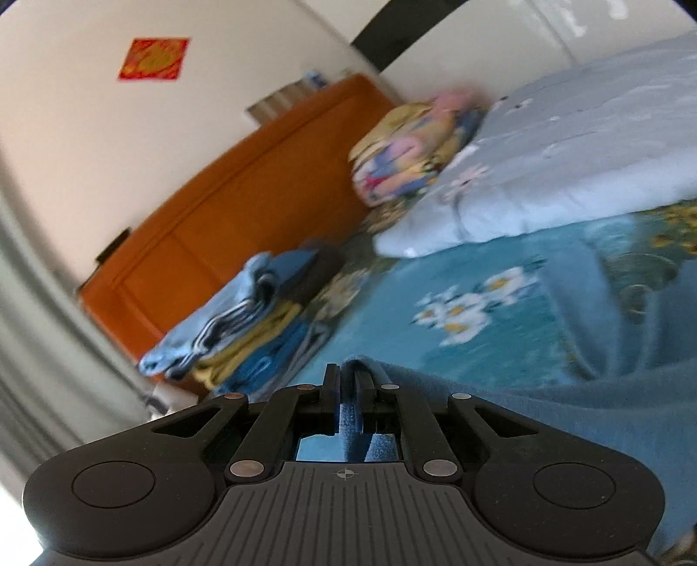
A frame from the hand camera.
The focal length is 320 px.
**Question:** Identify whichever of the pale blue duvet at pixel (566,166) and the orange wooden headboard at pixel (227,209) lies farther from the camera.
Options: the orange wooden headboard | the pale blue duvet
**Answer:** the orange wooden headboard

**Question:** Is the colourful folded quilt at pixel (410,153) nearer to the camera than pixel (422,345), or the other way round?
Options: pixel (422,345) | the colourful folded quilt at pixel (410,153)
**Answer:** pixel (422,345)

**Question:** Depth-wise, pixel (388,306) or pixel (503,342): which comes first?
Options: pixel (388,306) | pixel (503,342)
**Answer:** pixel (503,342)

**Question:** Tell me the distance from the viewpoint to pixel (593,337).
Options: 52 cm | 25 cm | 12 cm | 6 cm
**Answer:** 25 cm

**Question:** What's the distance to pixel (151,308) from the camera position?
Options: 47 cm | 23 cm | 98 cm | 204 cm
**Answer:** 98 cm

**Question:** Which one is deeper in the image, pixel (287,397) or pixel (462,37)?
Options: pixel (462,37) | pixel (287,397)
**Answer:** pixel (462,37)

